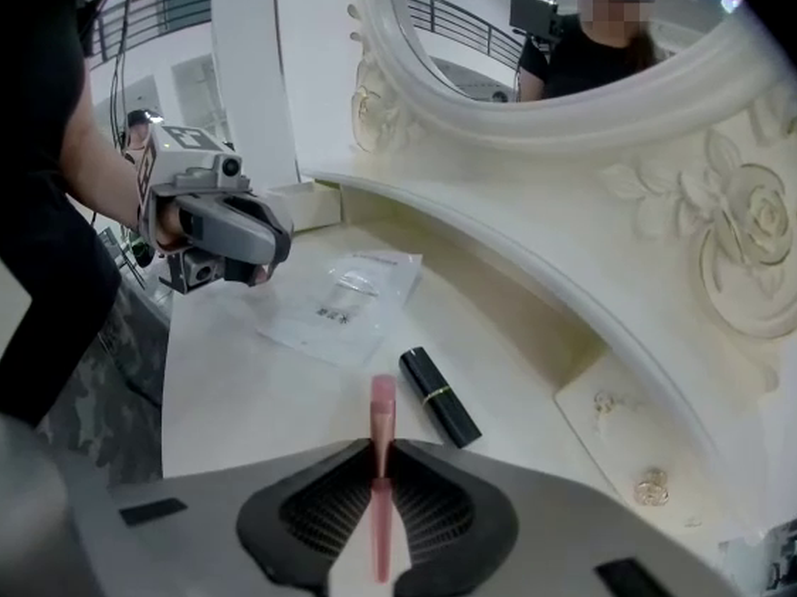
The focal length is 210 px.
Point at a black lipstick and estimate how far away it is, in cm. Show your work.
Location: (441, 396)
Opposite edges: (407, 350), (469, 444)
Apparent size = √((469 - 407)² + (444 - 350)²) = 113 px
Real size ≈ 7.4 cm
Distance = focal length · real size / apparent size = 210 · 7.4 / 113 = 13.8 cm
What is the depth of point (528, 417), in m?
0.136
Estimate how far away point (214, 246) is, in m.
0.128
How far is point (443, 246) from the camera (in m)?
0.297
